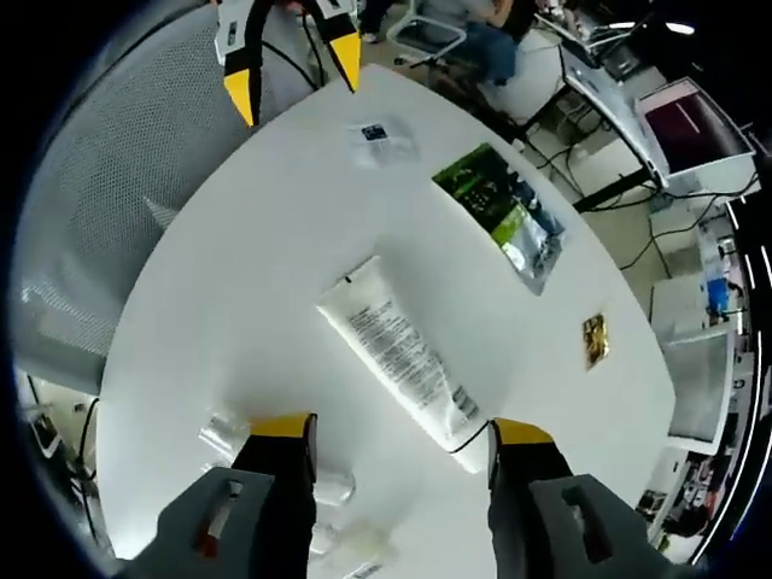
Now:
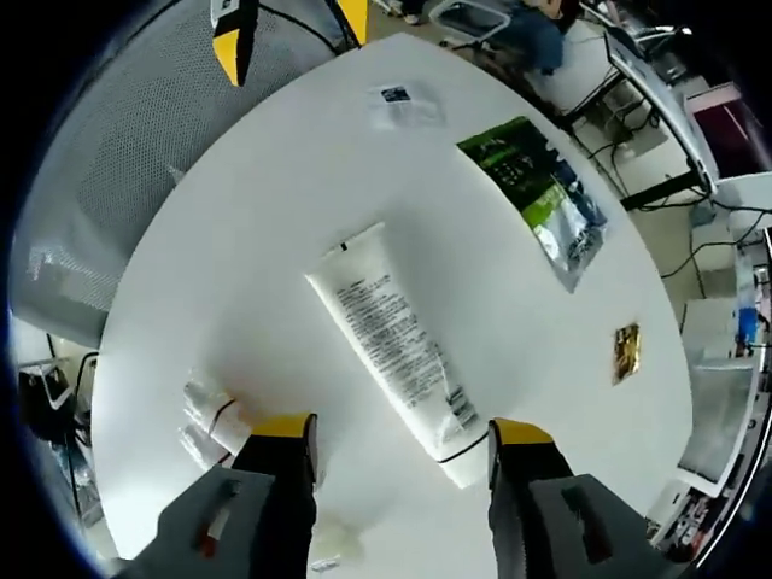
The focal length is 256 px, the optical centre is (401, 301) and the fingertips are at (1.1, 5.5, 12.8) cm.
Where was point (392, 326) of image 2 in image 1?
[399, 343]
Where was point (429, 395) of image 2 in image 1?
[437, 396]
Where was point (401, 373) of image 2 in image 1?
[411, 381]
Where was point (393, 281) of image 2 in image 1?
[395, 306]
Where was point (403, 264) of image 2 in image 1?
[400, 290]
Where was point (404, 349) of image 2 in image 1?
[412, 361]
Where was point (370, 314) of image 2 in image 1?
[380, 335]
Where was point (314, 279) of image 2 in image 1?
[325, 309]
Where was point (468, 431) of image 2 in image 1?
[472, 421]
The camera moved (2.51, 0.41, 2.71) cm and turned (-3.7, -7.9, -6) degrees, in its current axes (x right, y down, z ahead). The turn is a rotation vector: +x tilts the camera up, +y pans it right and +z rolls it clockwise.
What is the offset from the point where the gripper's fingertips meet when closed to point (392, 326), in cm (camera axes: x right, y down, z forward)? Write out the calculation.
Same point in image 1: (399, 343)
Lens distortion: small
Corrected for the turn = (399, 343) rotated by (3.7, 7.9, 6) degrees = (431, 328)
Disparity in x = 431 − 392 = 39 px
Pixels from centre = 431 − 401 = 30 px
Depth = (focal length × move right − pixels from centre × move ahead) / disparity = (256 × 2.51 − 30 × 2.71) / 39 = (642.56 − 81.3) / 39 = 561.26 / 39 = 14.4 cm
Right of the camera = (x − centre x) × depth / focal length = (392 − 401) × 14.4 / 256 = -0.5 cm
Down from the camera = (y − centre y) × depth / focal length = (326 − 301) × 14.4 / 256 = 1.4 cm
From the fingertips = (right, down, depth) − fingertips = (-0.5, 1.4, 14.4) − (1.1, 5.5, 12.8) = (-1.6, -4.1, 1.6) cm
Between the fingers? no
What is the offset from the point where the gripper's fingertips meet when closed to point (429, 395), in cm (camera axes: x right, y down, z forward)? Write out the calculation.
Same point in image 1: (437, 396)
Lens distortion: small
Corrected for the turn = (437, 396) rotated by (3.7, 7.9, 6) degrees = (463, 385)
Disparity in x = 463 − 429 = 34 px
Pixels from centre = 463 − 401 = 62 px
Depth = (focal length × move right − pixels from centre × move ahead) / disparity = (256 × 2.51 − 62 × 2.71) / 34 = (642.56 − 168.02) / 34 = 474.54 / 34 = 14.0 cm
Right of the camera ≈ 1.6 cm
Down from the camera ≈ 5.4 cm
From the fingertips = (right, down, depth) − fingertips = (1.6, 5.4, 14.0) − (1.1, 5.5, 12.8) = (0.5, -0.1, 1.2) cm
Between the fingers? maybe
